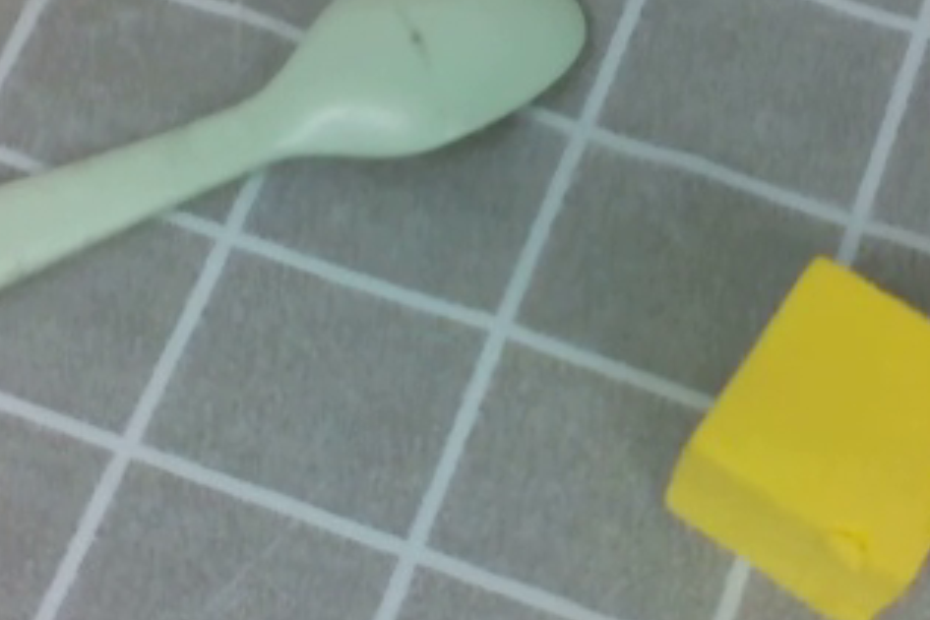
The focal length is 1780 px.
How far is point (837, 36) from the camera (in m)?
0.312
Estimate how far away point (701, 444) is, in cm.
24.7
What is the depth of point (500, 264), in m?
0.295
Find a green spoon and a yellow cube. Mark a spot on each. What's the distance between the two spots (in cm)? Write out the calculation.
Green spoon: at (426, 51), depth: about 29.3 cm
Yellow cube: at (834, 459), depth: about 24.6 cm
Gap across the image: about 8.5 cm
Depth gap = 29.3 - 24.6 = 4.7 cm
Total distance = sqrt(gap across the image^2 + depth gap^2) = sqrt(8.5^2 + 4.7^2) = 9.7 cm
